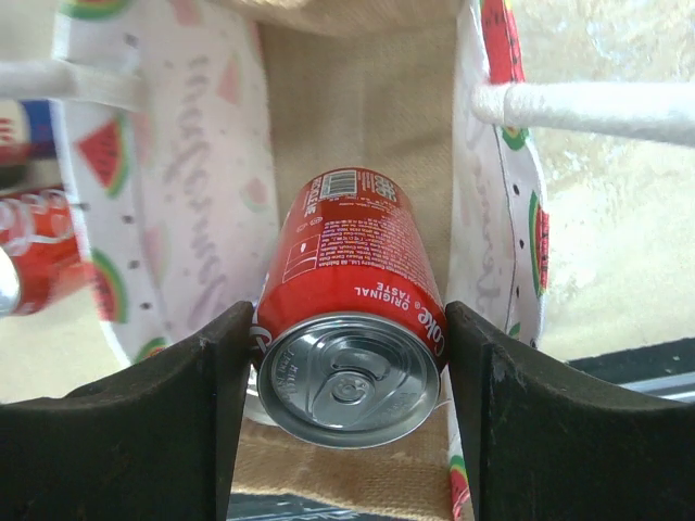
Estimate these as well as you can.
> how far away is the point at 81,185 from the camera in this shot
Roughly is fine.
~6 inches
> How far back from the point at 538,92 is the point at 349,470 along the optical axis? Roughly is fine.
~3 inches
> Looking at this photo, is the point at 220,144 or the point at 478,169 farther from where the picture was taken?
The point at 220,144
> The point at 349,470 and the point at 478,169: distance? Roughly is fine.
~5 inches
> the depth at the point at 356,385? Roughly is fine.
~5 inches
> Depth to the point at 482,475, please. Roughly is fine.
~4 inches
